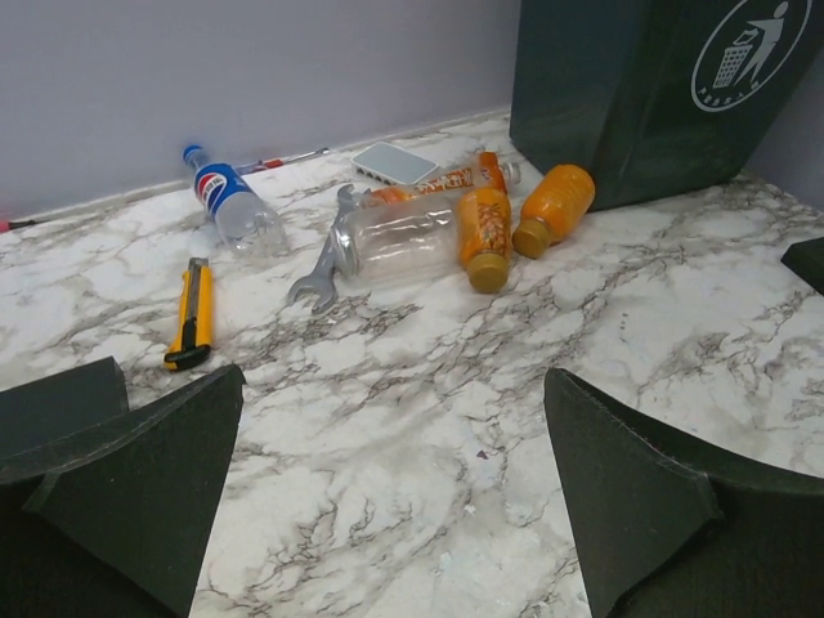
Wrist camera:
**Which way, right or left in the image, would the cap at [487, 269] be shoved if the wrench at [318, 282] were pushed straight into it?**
right

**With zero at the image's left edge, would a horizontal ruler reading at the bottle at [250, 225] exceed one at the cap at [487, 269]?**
no

